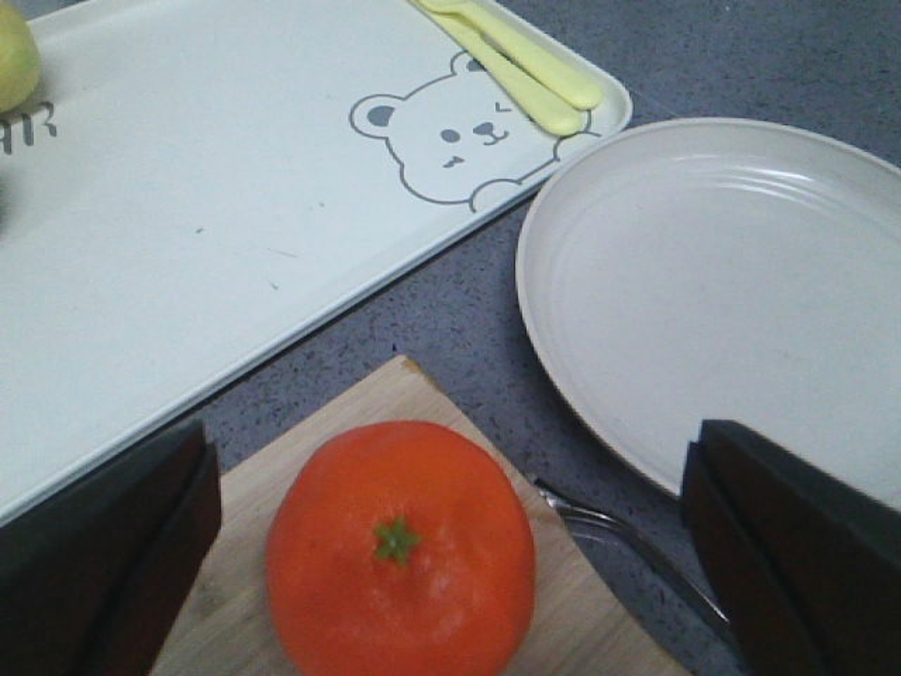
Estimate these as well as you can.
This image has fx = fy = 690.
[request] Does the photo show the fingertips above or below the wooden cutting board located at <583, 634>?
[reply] The fingertips appear above the wooden cutting board located at <583, 634> in the photo.
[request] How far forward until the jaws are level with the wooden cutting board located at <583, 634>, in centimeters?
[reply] 5.8 centimeters.
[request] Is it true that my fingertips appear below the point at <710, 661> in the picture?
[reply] No.
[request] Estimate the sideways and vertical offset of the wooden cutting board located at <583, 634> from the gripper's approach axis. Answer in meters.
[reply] Go 0.039 meters right and 0.087 meters down.
